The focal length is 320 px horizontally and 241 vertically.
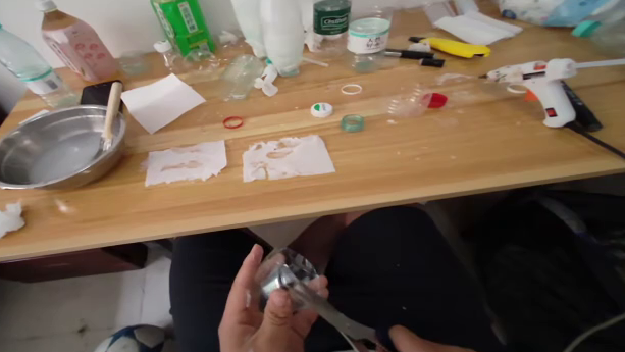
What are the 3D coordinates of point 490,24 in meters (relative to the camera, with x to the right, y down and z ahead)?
(0.316, -0.365, 0.624)

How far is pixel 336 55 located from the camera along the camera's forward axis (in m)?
0.602

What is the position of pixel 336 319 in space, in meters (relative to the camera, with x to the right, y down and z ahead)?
(0.015, 0.146, 0.282)

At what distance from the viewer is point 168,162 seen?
0.432m

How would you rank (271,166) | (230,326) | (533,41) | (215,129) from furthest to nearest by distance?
(533,41) > (215,129) > (271,166) > (230,326)

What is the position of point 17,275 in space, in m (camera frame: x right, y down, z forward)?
(-0.922, 0.423, 0.907)

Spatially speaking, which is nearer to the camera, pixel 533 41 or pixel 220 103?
pixel 220 103

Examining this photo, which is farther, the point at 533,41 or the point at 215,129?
the point at 533,41

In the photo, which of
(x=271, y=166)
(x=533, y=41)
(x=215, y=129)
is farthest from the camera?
(x=533, y=41)

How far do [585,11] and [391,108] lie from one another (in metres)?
0.400

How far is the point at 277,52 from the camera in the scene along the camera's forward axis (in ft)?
1.645

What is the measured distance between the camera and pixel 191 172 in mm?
419

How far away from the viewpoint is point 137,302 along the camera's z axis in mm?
967

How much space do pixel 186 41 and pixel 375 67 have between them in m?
0.359

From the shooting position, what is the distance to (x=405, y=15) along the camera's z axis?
682 millimetres

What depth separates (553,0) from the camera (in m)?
0.595

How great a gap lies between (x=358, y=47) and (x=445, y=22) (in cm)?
24.5

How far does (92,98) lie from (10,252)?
1.414ft

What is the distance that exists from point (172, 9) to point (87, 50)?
0.613ft

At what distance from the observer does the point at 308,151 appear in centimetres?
44.2

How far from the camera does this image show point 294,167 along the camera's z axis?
42.4cm

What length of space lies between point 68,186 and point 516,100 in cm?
63.7
